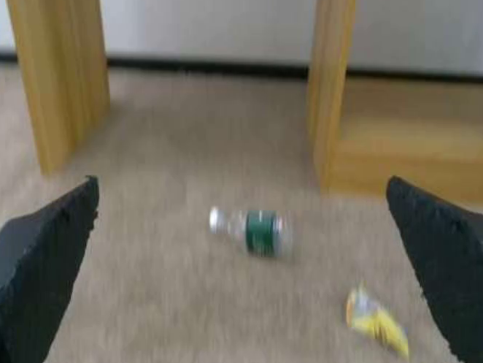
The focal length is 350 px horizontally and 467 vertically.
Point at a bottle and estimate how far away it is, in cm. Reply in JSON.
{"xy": [263, 231], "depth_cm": 61.9}
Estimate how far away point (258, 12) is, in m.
1.222
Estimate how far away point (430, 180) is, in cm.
74.0
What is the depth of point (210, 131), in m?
0.997
